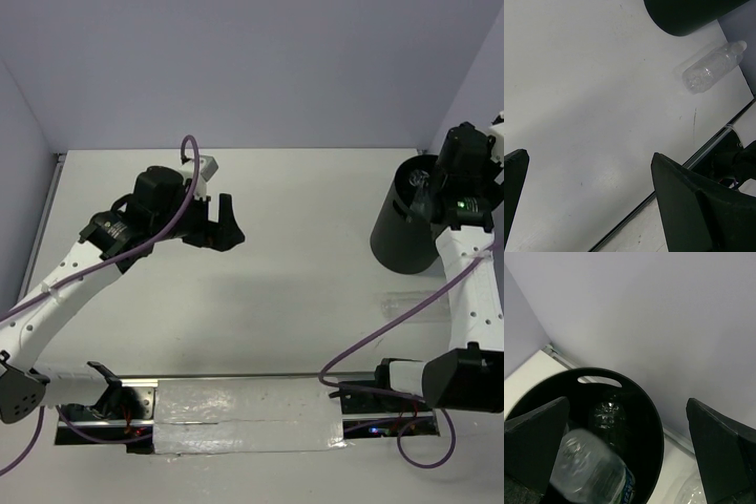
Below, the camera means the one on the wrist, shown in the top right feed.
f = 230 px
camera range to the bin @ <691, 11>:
0.452 m.
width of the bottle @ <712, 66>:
0.067 m.
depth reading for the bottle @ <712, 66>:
0.559 m.
